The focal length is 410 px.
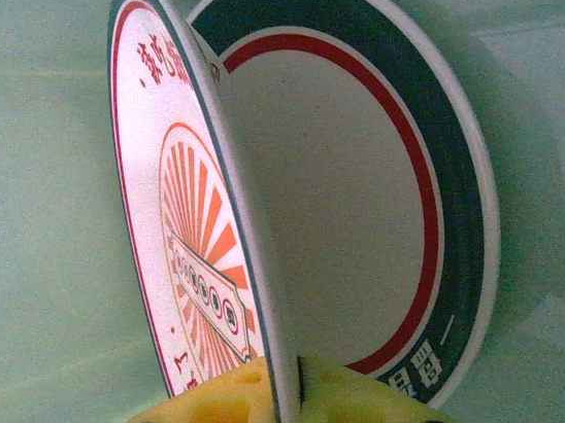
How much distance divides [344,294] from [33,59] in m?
0.169

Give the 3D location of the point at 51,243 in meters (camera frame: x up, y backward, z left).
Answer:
(-0.016, -0.200, 0.116)

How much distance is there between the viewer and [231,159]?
0.066m

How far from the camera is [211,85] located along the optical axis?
70 millimetres

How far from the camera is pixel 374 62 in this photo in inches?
4.77

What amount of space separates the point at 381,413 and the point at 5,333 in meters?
0.198

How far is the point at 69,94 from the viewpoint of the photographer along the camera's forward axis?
19.5 cm

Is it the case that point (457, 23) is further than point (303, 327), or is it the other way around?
point (303, 327)

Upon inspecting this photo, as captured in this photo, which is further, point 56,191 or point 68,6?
point 56,191

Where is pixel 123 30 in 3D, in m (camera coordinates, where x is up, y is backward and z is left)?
(0.062, -0.140, 0.054)

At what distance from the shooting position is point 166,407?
0.220 ft

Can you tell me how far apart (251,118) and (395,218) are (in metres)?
0.077

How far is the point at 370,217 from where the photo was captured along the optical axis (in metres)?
0.137

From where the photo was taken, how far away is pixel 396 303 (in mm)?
135

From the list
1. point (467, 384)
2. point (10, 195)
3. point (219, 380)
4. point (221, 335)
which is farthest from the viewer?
point (10, 195)

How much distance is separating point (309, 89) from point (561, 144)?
3.12 inches

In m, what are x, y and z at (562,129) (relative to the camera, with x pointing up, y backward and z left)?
(0.020, -0.101, -0.070)

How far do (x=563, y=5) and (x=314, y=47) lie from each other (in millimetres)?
69

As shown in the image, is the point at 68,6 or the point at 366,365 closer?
the point at 366,365

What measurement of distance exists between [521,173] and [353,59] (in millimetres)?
59

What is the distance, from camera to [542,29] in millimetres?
100

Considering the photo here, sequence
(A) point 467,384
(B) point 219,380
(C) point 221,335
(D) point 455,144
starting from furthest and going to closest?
(C) point 221,335, (A) point 467,384, (D) point 455,144, (B) point 219,380

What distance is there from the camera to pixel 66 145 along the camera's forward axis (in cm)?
19.8
